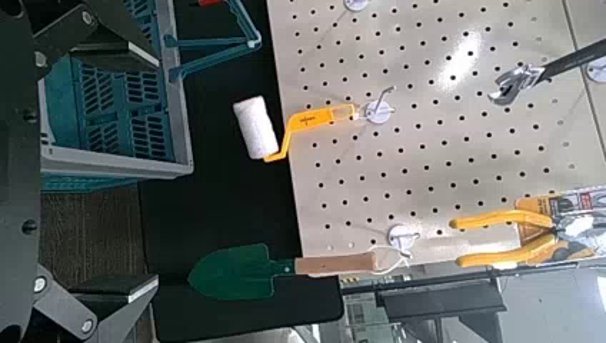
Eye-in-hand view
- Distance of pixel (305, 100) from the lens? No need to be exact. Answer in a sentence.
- It's about 45 cm away.
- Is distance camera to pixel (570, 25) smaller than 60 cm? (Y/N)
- Y.
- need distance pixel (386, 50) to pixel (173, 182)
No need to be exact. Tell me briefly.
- Around 37 cm, point to point.
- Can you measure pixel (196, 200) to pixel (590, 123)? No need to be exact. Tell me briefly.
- Straight line: 54 cm.
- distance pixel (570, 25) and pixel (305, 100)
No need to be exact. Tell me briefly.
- Around 36 cm.
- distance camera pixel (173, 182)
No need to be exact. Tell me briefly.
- Depth: 48 cm.
